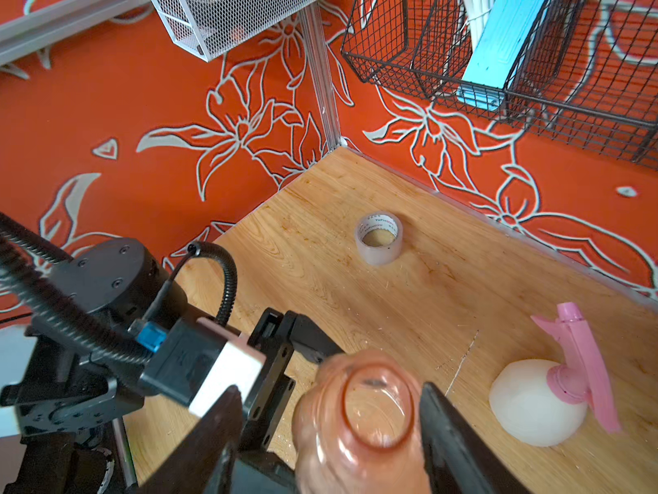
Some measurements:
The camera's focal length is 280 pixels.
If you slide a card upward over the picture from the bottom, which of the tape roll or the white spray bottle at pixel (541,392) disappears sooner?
the white spray bottle
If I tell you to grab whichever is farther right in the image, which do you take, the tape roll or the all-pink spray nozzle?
the all-pink spray nozzle
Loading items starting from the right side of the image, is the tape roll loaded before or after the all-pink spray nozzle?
after
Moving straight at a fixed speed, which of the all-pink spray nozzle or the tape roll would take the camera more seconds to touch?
the tape roll
